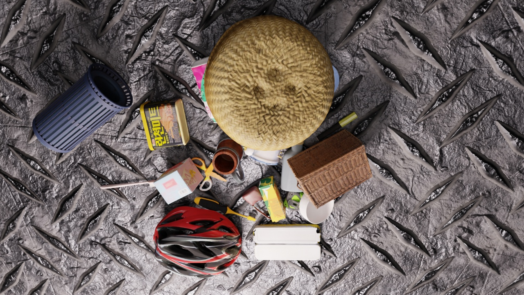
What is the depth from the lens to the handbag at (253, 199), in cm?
113.2
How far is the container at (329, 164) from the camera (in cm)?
99.7
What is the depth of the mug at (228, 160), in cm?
104.3
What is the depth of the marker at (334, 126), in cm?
103.3
